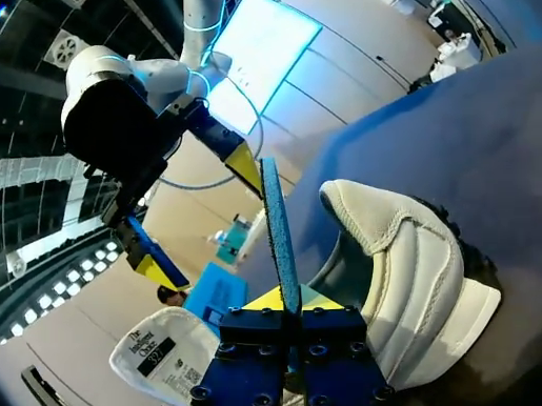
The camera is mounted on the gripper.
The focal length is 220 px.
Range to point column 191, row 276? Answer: 266.5 centimeters.
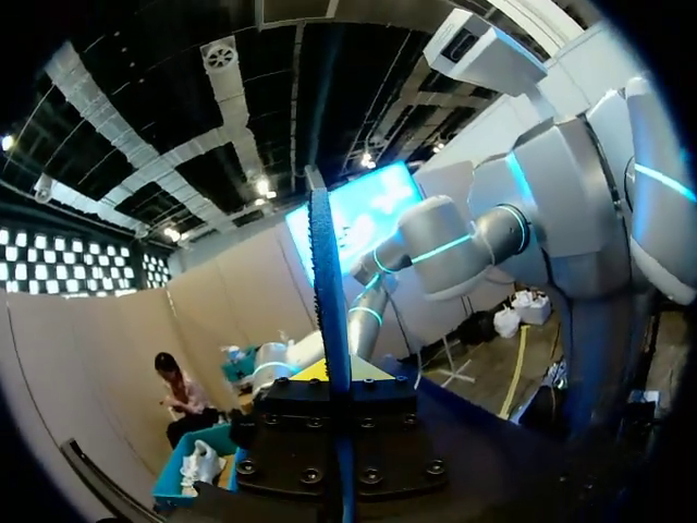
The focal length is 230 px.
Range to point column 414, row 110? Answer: 494.2 centimeters.
